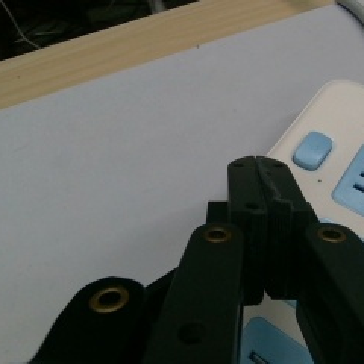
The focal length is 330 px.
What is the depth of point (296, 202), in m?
0.083
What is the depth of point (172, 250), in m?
0.149
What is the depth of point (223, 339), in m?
0.048
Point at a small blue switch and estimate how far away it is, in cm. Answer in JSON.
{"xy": [311, 150], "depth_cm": 13.5}
